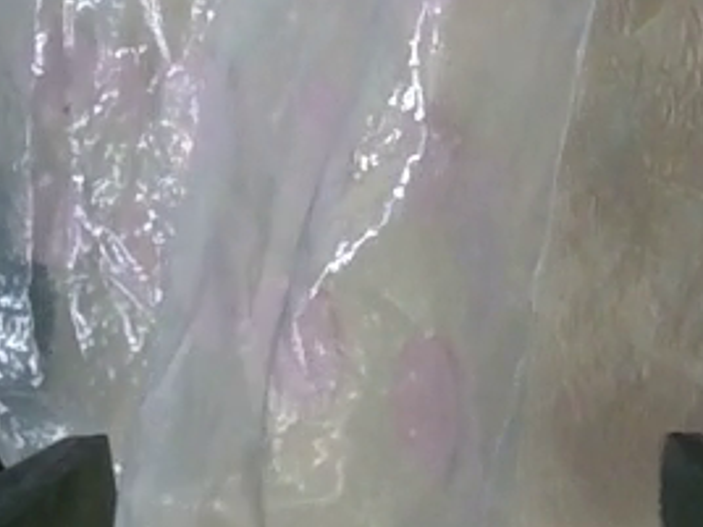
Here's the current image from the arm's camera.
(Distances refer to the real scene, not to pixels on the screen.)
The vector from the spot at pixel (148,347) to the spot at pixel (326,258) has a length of 6 cm.
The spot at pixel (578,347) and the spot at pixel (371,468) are 5 cm apart.
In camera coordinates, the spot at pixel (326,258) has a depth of 20 cm.
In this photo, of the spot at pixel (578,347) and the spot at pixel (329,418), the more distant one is the spot at pixel (329,418).
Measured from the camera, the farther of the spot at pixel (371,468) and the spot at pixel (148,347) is the spot at pixel (148,347).
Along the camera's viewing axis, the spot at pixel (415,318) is 19 cm out.
